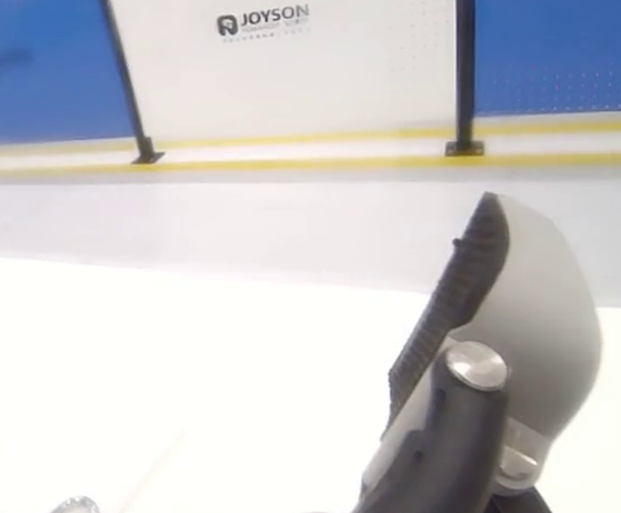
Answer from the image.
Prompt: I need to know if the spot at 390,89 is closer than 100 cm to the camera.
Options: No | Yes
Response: No

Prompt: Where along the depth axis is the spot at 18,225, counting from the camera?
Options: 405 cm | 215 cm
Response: 215 cm

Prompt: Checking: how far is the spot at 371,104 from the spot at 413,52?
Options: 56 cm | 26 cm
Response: 26 cm

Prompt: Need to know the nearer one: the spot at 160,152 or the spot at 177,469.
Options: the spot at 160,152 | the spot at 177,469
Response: the spot at 177,469

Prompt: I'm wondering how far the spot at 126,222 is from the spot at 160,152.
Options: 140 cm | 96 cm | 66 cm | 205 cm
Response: 66 cm

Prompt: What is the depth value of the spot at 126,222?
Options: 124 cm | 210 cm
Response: 210 cm

